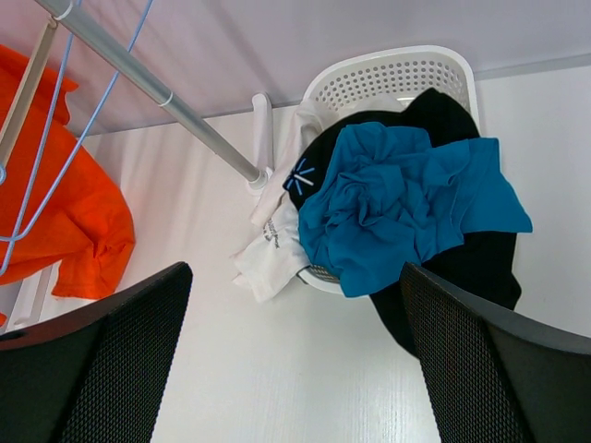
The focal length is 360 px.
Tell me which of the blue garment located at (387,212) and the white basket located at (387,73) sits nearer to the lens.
the blue garment

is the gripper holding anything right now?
no, its jaws are open and there's nothing between them.

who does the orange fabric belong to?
i can't tell from the photo who owns it.

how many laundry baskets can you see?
there's just one basket.

